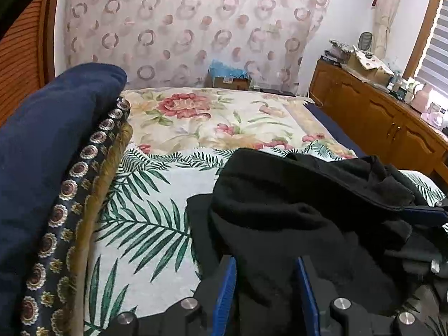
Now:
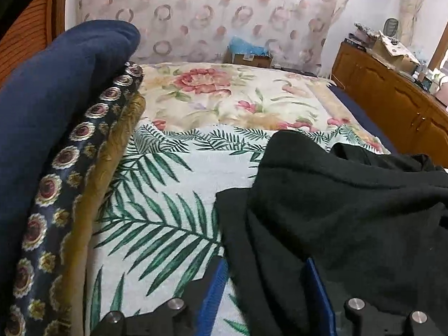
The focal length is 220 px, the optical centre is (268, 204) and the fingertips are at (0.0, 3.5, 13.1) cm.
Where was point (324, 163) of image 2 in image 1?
[275, 170]
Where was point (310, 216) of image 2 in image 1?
[268, 216]
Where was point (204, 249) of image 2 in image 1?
[177, 239]
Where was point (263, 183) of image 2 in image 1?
[224, 190]
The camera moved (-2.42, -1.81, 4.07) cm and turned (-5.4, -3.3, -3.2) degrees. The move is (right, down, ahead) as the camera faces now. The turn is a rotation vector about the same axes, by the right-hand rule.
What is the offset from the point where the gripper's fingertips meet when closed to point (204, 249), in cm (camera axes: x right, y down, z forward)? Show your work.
In image 1: (177, 239)
Lens distortion: small
Without the rotation = (177, 239) rotated by (5.4, 3.3, 3.2) degrees = (191, 213)
Shift in y = 213 - 249 = -36 px
Pixels from centre = 213 - 204 = 9 px
Depth = (focal length · move down - pixels from centre · move ahead) / shift = (220 · (-1.81) - 9 · 4.07) / (-36) = (-398.2 - 36.63) / (-36) = -434.83 / (-36) = 12.1 cm
Right of the camera ≈ -3.7 cm
Down from the camera ≈ 2.6 cm
Offset = (right, down, depth) - fingertips = (-3.7, 2.6, 12.1) - (0.0, 3.5, 13.1) = (-3.7, -0.9, -1.0) cm
Would the fingertips close on that exact spot? maybe
